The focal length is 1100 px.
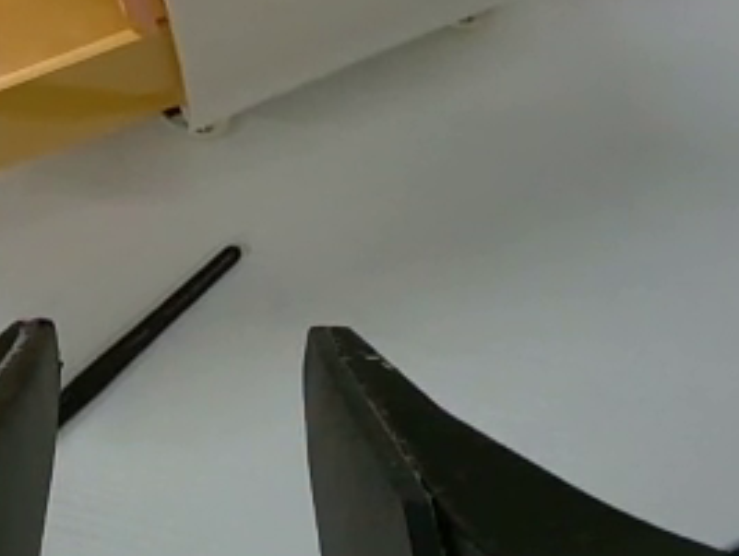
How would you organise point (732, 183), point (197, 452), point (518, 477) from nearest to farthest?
point (518, 477) < point (197, 452) < point (732, 183)

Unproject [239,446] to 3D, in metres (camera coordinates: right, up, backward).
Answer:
(-0.053, -0.068, -0.446)

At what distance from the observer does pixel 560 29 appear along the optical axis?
0.495m

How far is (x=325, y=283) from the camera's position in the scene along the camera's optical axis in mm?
462

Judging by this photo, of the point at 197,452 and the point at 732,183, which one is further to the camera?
the point at 732,183

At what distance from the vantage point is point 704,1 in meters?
0.504

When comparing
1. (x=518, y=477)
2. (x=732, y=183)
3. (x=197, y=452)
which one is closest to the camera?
(x=518, y=477)

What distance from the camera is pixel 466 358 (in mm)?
461

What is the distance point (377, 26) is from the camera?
34.5 cm

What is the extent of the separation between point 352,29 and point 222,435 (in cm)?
18.6

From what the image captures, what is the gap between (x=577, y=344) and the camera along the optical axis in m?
0.467

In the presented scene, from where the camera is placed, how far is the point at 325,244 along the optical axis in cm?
46.6

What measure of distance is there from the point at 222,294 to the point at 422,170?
3.96 inches

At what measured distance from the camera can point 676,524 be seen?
0.456 metres

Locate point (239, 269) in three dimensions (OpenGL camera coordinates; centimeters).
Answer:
(-5.5, 0.4, -46.0)

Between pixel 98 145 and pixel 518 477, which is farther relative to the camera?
pixel 98 145

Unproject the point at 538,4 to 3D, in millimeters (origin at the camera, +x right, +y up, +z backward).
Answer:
(74, 122, -497)

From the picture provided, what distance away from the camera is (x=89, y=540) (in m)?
0.432

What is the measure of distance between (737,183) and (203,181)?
22.4 centimetres

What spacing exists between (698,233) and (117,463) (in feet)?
0.846

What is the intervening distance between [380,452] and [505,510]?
0.016m

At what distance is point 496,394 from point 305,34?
7.56 inches
